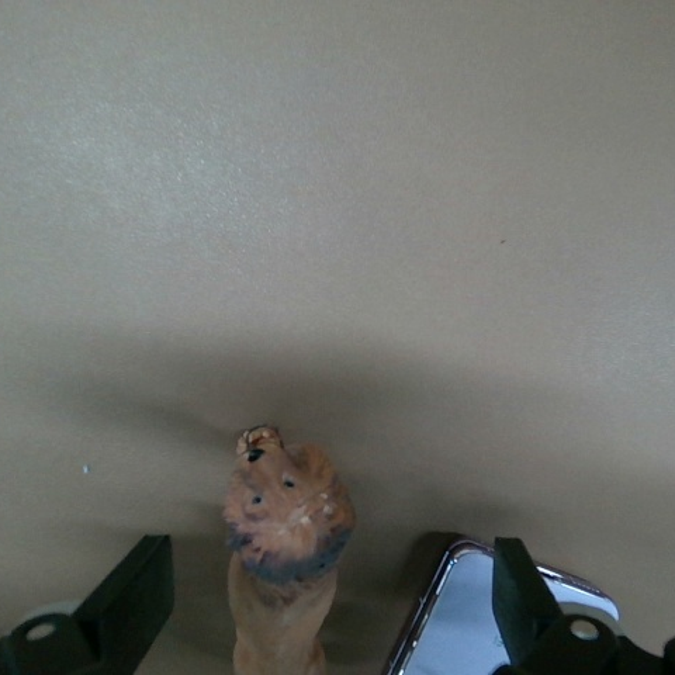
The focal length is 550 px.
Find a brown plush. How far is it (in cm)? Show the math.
Position in the image: (287, 512)
Edge pixels: (231, 546), (334, 567)
Size in pixels = sqrt((334 - 231)**2 + (567 - 546)**2) = 105 px
Actual size ~ 2.8 cm
Distance = focal length * actual size / size in pixels = 550 * 2.8 / 105 = 14.7 cm
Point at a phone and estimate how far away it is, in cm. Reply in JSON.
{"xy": [450, 636], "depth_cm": 20.9}
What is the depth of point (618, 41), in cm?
20.1
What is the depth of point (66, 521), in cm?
18.5
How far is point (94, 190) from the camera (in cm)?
17.4
